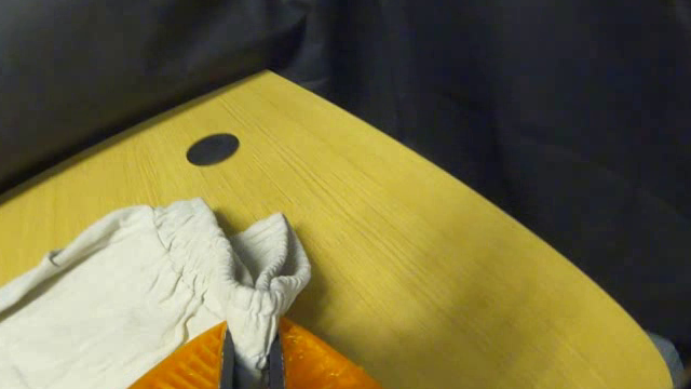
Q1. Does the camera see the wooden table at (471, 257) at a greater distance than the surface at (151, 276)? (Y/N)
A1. Y

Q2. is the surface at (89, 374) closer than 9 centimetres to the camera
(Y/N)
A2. N

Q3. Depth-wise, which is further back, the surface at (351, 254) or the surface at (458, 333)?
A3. the surface at (351, 254)

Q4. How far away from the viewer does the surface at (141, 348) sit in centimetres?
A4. ~13.9 centimetres

